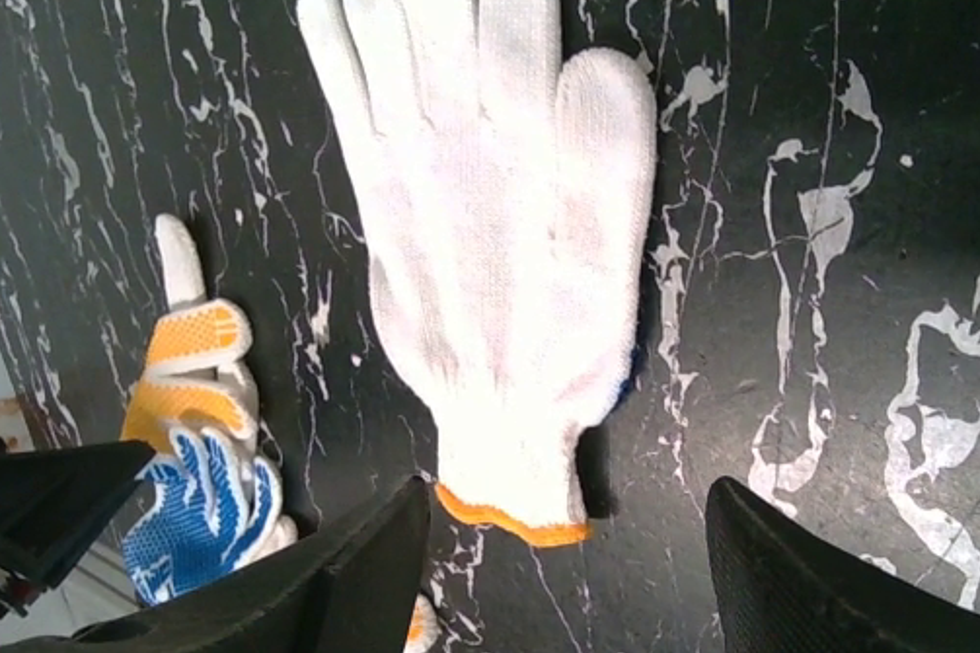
### Reading the photo as a north-up map, which of the blue glove at <199, 531> or the cream glove at <497, 160> would you reach first when walking in from its southern edge?
the blue glove

### If the gripper were directly over the blue glove at <199, 531> but should be over the cream glove at <497, 160>, which way should it shift to correct the error, right or left?
right

### If a grayscale depth render shows close things white and distant things black, which would be blacker, the blue glove at <199, 531> or the cream glove at <497, 160>?
the blue glove

### When the wrist drifts right in the image from above the cream glove at <497, 160>, is it going away from or toward the blue glove at <199, 531>?
away from

